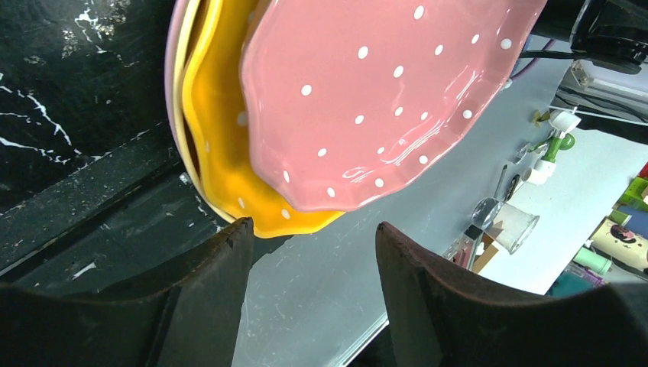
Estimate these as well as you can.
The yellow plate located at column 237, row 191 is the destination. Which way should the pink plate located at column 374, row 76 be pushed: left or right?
left
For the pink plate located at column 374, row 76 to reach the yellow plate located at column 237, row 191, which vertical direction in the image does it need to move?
down
